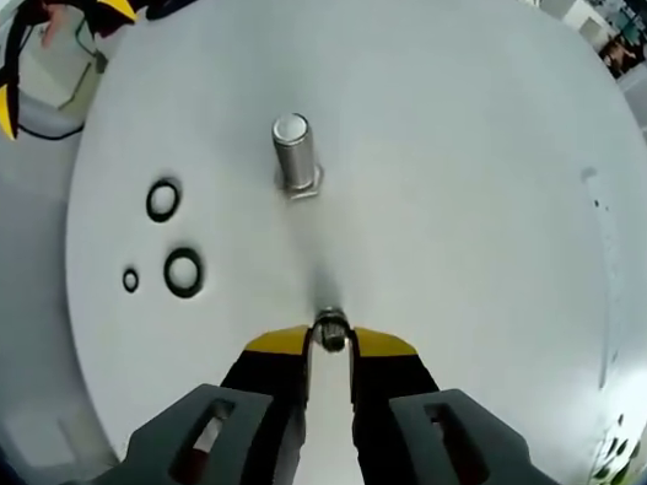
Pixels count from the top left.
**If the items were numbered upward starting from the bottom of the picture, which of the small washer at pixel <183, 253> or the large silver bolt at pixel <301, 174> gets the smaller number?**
the small washer

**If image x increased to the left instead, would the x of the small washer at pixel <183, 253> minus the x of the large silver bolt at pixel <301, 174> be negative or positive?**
positive

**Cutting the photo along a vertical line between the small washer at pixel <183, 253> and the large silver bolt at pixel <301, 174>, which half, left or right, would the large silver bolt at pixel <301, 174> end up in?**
right

